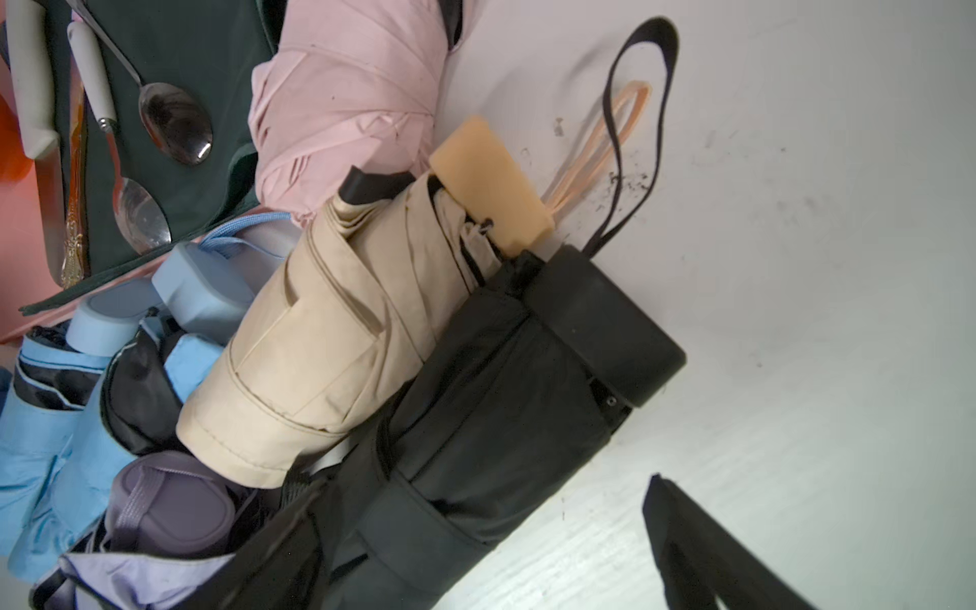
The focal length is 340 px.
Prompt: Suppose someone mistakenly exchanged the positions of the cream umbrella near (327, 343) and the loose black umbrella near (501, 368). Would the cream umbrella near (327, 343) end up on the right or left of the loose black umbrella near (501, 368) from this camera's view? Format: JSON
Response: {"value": "right"}

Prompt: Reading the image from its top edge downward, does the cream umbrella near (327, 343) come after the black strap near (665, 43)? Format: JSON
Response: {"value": "yes"}

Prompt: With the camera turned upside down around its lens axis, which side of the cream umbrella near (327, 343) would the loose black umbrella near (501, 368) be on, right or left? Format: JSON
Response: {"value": "left"}

